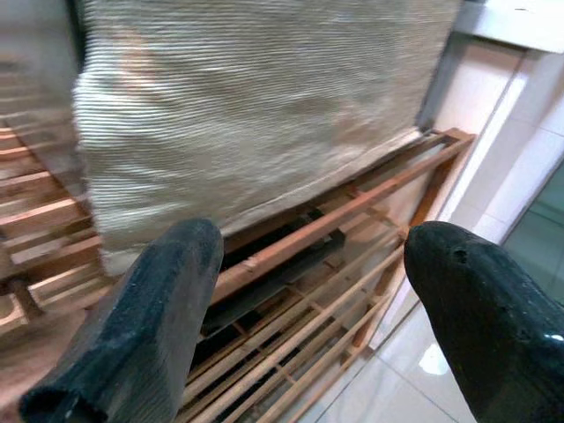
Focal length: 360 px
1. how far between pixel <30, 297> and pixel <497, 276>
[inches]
8.6 inches
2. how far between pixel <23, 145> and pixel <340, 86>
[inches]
10.8 inches
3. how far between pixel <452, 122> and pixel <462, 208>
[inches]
7.5 inches
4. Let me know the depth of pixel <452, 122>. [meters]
0.558 meters
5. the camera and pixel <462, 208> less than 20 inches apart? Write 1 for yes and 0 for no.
0
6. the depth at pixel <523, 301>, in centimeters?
6.1 centimeters
